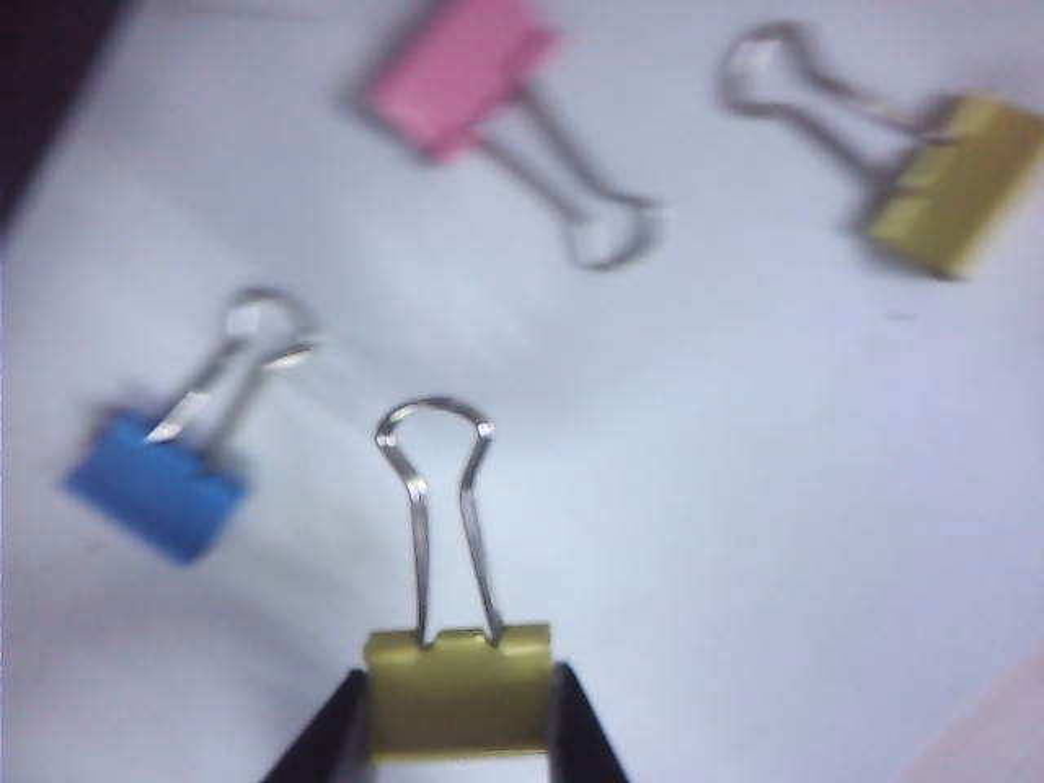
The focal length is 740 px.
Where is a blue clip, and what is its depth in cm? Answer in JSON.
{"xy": [157, 485], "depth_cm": 12.6}
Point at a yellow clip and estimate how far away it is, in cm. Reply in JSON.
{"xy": [459, 697], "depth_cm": 9.8}
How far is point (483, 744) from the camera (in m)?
0.097
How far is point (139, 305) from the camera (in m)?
0.125
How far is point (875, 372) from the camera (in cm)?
12.8
